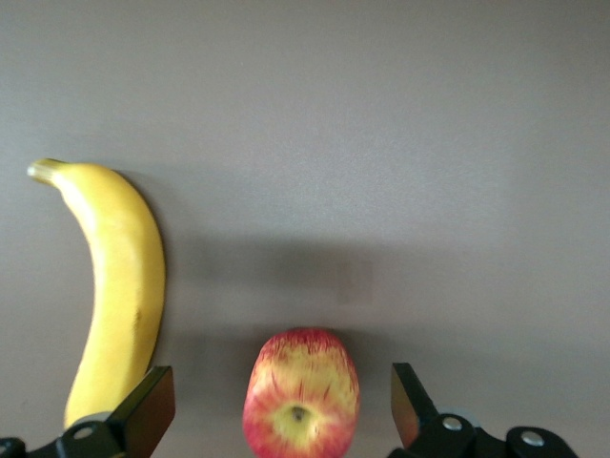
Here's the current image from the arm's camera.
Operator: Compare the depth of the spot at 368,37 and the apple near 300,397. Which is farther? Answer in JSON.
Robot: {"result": "spot at 368,37"}
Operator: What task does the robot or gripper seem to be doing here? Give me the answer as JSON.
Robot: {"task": "approaching fruit, possibly to pick up a piece"}
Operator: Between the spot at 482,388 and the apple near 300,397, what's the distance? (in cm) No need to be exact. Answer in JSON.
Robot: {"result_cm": 13}
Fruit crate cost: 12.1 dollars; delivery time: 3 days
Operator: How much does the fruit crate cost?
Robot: The fruit crate costs 12.1 dollars.
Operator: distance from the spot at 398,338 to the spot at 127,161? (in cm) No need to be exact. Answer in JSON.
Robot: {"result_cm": 22}
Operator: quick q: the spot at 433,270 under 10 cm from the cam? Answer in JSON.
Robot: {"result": false}
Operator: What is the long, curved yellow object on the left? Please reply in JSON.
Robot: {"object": "banana"}
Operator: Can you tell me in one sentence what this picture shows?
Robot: A banana and a red and yellow apple rest on a plain grey surface, with the two dark jaws of a gripper reaching in from the bottom edge.
